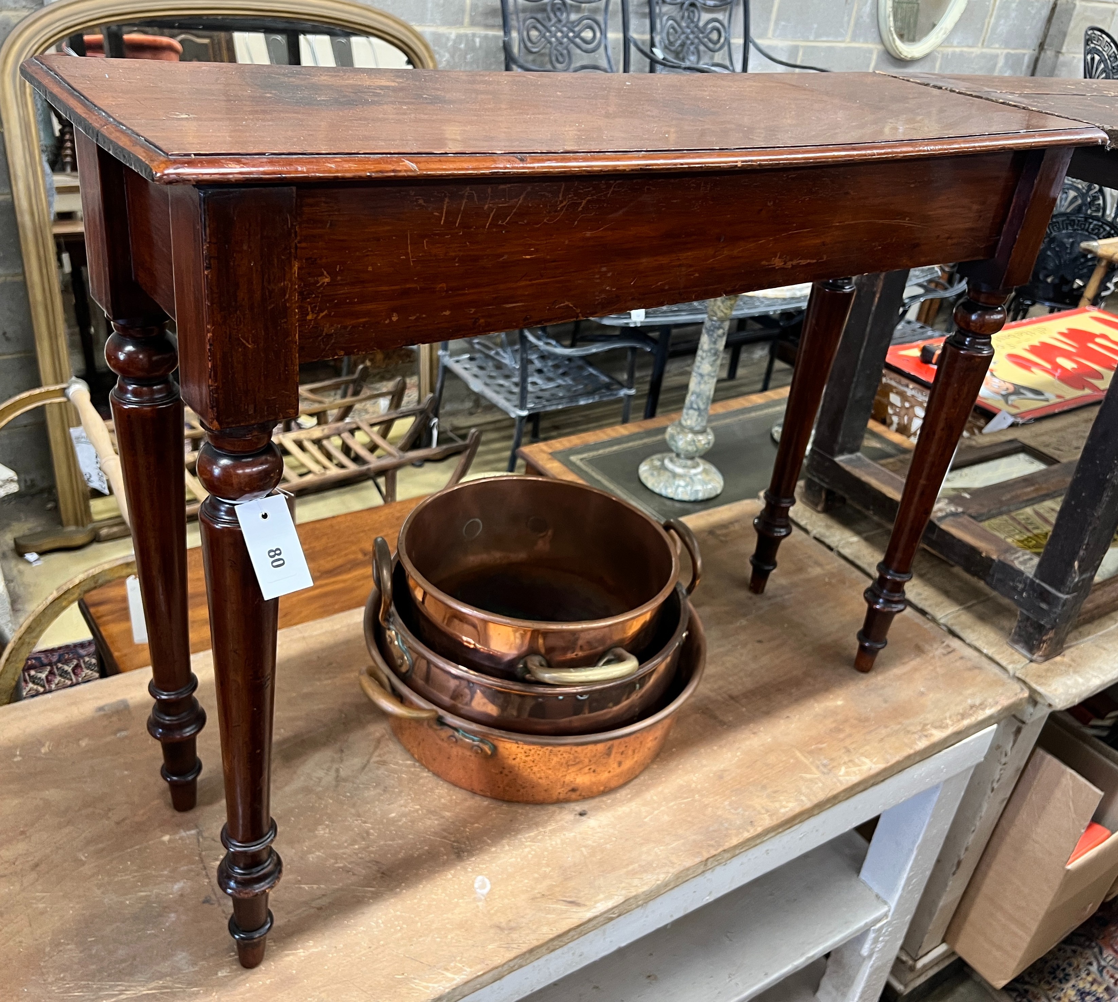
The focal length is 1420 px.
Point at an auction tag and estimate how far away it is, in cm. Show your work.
Location: (274, 546)
Opposite edges: (257, 499), (290, 591)
Apparent size = √((290 - 257)² + (591 - 499)²) = 98 px
Physical size ≈ 8.4 cm
Depth = focal length × physical size / apparent size = 1420 × 8.4 / 98 = 121.7 cm
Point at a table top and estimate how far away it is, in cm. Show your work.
Location: (508, 117)
Opposite edges: (22, 71), (1102, 141)
Apparent size = √((1102 - 22)² + (141 - 71)²) = 1082 px
Physical size ≈ 98.7 cm
Depth = focal length × physical size / apparent size = 1420 × 98.7 / 1082 = 129.5 cm
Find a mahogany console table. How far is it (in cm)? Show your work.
Location: (477, 259)
Opposite edges: (117, 385), (1103, 134)
Apparent size = √((1103 - 117)² + (385 - 134)²) = 1017 px
Physical size ≈ 91.7 cm
Depth = focal length × physical size / apparent size = 1420 × 91.7 / 1017 = 128.0 cm
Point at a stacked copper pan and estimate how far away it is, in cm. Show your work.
Location: (532, 637)
Opposite edges: (368, 624), (703, 651)
Apparent size = √((703 - 368)² + (651 - 624)²) = 336 px
Physical size ≈ 37.9 cm
Depth = focal length × physical size / apparent size = 1420 × 37.9 / 336 = 160.2 cm
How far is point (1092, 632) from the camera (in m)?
2.00
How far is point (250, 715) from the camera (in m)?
1.30
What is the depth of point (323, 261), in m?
1.14
